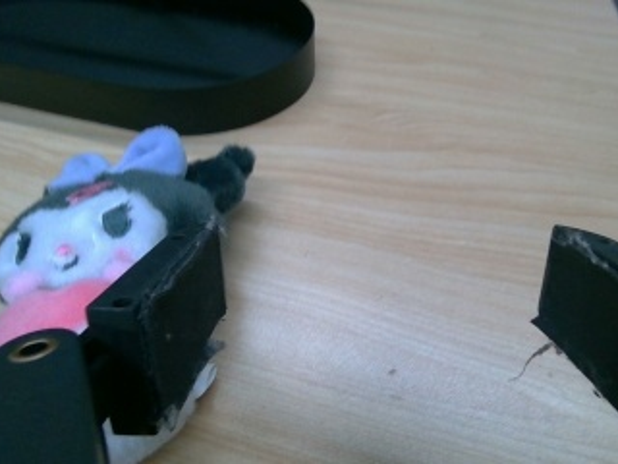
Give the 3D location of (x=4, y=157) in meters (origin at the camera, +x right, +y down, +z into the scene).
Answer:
(-0.159, -0.039, 0.234)

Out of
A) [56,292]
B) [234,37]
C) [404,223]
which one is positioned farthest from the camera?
[234,37]

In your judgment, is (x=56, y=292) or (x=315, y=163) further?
(x=315, y=163)

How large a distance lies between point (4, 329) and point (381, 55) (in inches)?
10.94

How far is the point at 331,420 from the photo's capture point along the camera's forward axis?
140 mm

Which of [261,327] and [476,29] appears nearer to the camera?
[261,327]

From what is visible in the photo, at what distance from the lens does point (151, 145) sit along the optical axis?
0.166 m

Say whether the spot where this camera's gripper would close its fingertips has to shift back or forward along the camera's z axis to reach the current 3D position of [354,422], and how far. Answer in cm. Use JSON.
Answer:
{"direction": "forward", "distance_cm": 2.8}

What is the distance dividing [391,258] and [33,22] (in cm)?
33.3

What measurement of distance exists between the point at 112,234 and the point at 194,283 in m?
0.062

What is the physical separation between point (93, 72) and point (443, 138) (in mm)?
230

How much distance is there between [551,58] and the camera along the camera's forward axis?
29.8cm

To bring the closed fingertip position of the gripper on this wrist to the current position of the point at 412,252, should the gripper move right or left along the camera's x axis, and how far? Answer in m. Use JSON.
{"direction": "right", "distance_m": 0.027}

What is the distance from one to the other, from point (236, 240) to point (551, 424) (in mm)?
142

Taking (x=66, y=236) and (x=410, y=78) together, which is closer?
(x=66, y=236)

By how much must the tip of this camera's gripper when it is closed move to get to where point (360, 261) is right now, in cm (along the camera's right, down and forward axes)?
(0.3, 0.7, 7.1)

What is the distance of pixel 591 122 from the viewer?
245 mm

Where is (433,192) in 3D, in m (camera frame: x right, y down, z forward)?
(0.063, -0.020, 0.208)

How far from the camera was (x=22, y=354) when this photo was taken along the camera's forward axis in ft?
0.213

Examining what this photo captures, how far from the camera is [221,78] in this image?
0.280 meters

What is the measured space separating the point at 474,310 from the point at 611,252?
0.094m

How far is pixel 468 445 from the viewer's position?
13.2 centimetres

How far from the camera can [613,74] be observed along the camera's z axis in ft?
0.926

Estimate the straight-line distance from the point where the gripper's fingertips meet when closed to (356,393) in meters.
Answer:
0.060

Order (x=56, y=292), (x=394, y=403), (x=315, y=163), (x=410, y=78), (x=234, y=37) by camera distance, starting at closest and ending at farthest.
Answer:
(x=56, y=292), (x=394, y=403), (x=315, y=163), (x=410, y=78), (x=234, y=37)

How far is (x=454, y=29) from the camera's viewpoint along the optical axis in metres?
0.329

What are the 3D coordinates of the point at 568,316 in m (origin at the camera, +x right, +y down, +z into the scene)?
(0.054, 0.018, 0.083)
